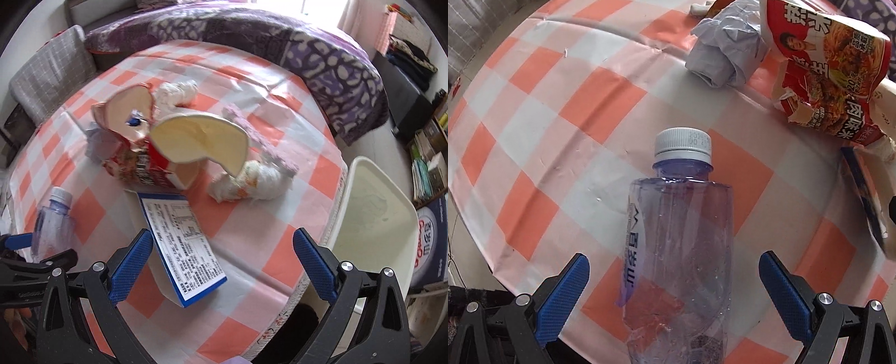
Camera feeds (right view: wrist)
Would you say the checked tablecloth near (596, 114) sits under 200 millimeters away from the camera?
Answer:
Yep
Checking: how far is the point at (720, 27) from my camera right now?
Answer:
Around 11.5 centimeters
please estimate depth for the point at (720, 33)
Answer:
Around 11.5 centimeters
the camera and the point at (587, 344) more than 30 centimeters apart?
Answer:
Nope
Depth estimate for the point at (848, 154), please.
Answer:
Around 12.4 centimeters
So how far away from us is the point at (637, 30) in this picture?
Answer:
Around 17.6 centimeters
